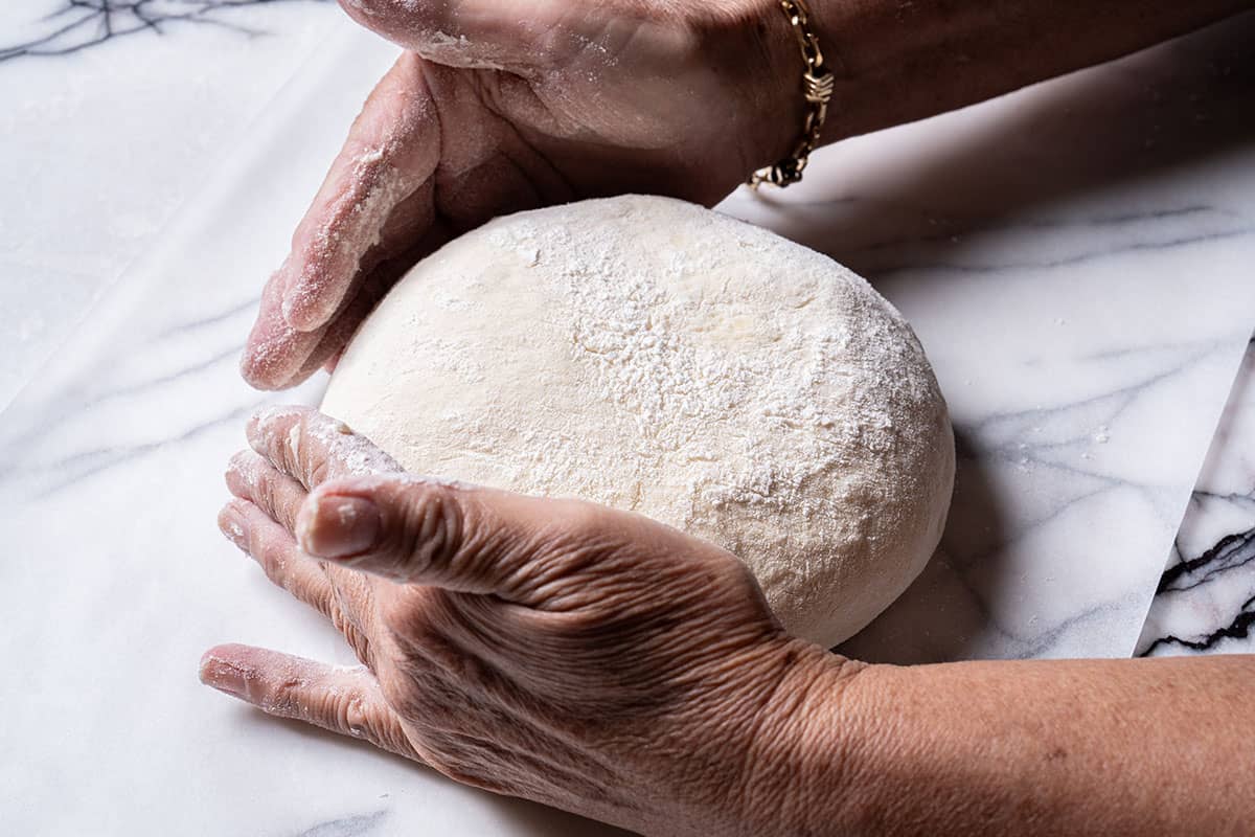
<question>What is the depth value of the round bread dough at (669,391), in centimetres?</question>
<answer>61.8 centimetres</answer>
